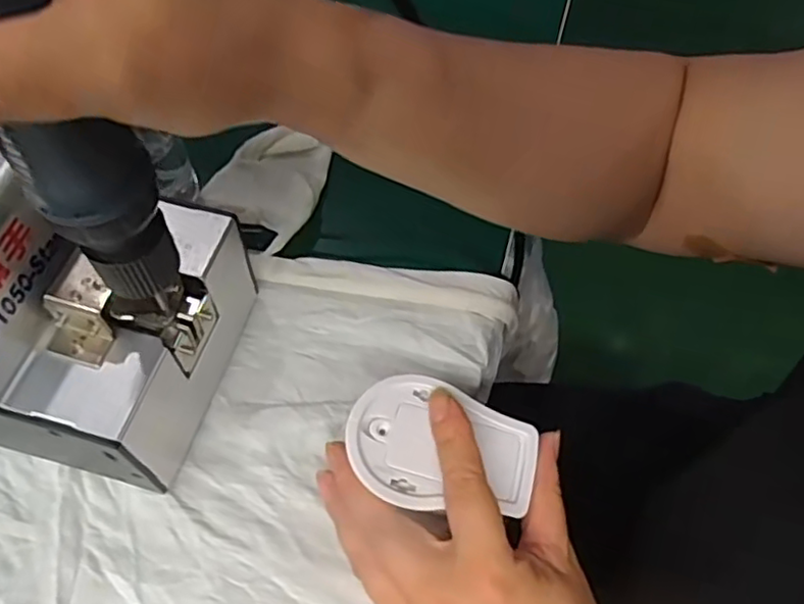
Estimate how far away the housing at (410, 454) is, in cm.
30.5
